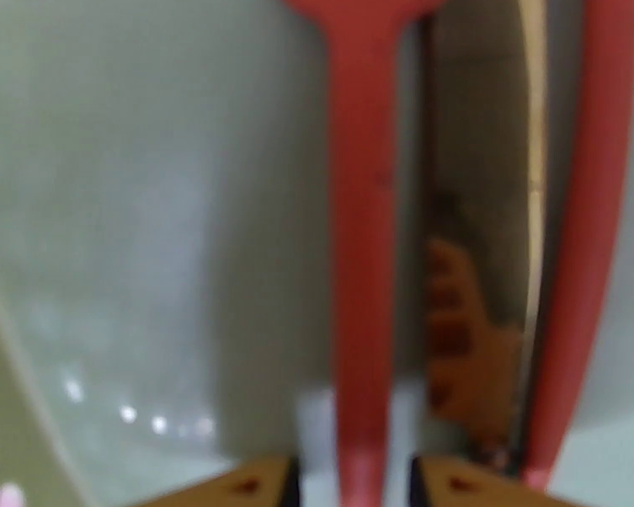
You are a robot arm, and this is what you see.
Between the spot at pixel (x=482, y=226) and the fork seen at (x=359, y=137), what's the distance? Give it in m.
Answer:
0.02 m.
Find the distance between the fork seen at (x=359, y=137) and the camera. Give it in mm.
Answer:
65 mm.
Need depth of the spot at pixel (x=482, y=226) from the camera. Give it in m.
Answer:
0.07 m.
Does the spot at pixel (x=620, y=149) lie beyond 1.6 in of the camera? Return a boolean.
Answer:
True
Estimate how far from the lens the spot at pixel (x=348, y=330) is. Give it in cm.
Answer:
8 cm.
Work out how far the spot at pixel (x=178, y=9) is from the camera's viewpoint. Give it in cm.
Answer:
6 cm.
